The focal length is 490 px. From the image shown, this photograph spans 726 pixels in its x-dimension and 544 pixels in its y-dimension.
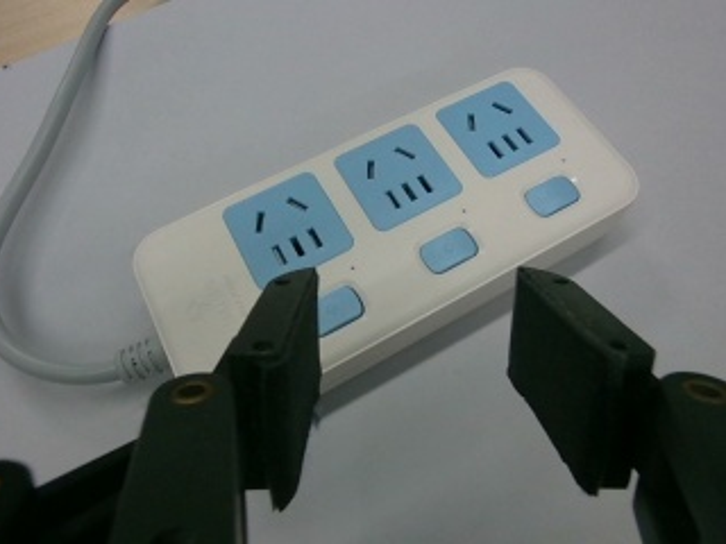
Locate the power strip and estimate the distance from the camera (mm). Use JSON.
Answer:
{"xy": [395, 216], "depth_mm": 164}

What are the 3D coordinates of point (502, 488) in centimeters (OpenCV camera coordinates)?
(4.5, 7.0, 15.7)

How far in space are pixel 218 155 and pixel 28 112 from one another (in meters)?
0.094

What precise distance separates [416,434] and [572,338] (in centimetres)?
9.8

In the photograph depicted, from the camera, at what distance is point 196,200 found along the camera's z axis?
0.205 m

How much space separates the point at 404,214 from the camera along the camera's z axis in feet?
0.538

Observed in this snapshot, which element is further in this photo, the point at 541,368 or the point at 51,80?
the point at 51,80

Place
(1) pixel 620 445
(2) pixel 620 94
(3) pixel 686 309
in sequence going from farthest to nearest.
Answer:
(2) pixel 620 94
(3) pixel 686 309
(1) pixel 620 445

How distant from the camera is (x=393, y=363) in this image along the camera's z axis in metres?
0.175

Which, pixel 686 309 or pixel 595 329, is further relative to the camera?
pixel 686 309

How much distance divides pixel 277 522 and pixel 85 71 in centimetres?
21.3

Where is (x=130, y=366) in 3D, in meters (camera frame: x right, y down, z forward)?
(-0.073, 0.030, 0.156)

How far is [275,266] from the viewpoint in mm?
158

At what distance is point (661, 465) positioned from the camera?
6.5cm

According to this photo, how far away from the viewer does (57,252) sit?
197 millimetres

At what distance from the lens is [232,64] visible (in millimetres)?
236

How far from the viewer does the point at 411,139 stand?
176 millimetres

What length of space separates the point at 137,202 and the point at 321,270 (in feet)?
0.319
